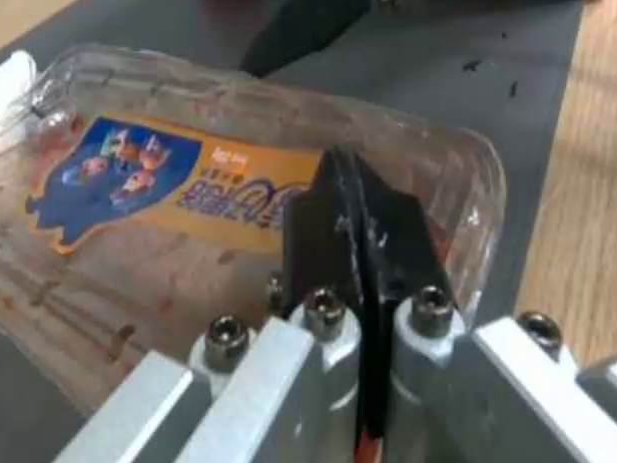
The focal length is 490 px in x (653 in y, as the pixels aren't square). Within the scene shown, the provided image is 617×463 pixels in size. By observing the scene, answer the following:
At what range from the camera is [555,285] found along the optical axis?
0.159m

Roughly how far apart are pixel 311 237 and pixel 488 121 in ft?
0.443

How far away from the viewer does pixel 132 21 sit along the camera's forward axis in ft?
1.174

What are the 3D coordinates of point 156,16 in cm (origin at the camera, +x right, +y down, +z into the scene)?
(-11.4, -12.1, 35.6)

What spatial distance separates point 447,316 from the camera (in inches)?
3.61

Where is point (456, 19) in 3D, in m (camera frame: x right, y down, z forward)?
(0.087, -0.093, 0.281)

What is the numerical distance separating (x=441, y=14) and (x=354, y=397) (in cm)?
23.8

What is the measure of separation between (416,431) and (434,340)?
0.051 ft

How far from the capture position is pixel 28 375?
0.559 feet

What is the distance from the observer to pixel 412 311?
9.3 cm

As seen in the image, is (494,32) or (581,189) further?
(494,32)

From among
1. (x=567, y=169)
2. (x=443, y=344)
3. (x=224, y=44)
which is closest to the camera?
(x=443, y=344)

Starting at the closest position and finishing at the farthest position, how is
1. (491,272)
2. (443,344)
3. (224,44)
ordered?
1. (443,344)
2. (491,272)
3. (224,44)

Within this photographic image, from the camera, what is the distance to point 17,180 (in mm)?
223

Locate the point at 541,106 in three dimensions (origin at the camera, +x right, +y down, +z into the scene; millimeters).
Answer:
(105, -42, 218)

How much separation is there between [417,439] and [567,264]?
96mm

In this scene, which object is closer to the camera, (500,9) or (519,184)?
(519,184)

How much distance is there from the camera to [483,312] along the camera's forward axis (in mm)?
157

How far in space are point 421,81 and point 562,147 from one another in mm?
72

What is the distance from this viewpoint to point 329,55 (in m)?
0.275

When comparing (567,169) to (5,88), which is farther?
(5,88)

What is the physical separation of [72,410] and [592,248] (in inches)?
7.04

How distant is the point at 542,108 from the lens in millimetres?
217
